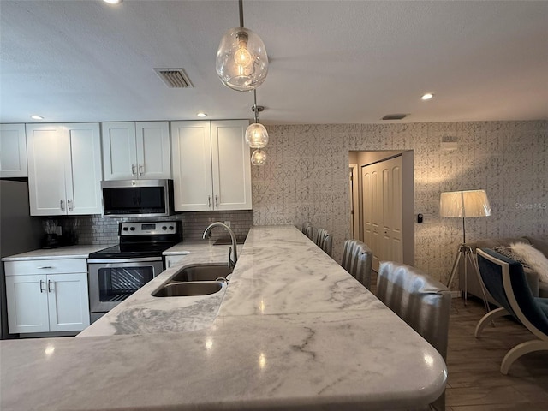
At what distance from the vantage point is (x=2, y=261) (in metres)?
2.69

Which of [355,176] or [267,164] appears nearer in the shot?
[267,164]

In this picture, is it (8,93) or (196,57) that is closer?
(196,57)

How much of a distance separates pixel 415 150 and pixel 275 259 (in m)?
2.87

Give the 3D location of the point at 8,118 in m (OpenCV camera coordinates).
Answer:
(-2.77, -0.91, 2.80)

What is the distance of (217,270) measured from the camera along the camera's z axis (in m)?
2.00

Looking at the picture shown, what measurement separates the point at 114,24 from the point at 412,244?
12.0ft

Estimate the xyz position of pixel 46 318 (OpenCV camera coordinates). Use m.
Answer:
(-2.32, 1.16, 2.74)

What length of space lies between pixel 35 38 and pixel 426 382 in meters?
2.24

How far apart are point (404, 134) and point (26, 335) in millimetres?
4855

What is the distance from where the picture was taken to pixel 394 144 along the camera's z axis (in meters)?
3.45

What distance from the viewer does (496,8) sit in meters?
1.35

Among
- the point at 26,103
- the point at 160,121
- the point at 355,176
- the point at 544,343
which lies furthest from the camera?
the point at 355,176

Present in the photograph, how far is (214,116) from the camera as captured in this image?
295cm

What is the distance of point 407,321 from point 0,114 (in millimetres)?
3839

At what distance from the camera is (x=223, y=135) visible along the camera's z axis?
3.11 meters

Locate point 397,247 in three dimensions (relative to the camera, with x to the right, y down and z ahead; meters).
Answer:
(1.70, 0.58, 3.69)

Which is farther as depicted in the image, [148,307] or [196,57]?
[196,57]

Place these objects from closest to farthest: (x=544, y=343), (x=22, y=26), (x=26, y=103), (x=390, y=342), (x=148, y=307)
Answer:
1. (x=390, y=342)
2. (x=148, y=307)
3. (x=22, y=26)
4. (x=544, y=343)
5. (x=26, y=103)

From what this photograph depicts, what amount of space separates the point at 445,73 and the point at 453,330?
2387mm

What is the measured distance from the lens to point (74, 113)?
2.73m

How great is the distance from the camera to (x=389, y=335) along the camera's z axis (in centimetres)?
61

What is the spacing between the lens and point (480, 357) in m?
2.21
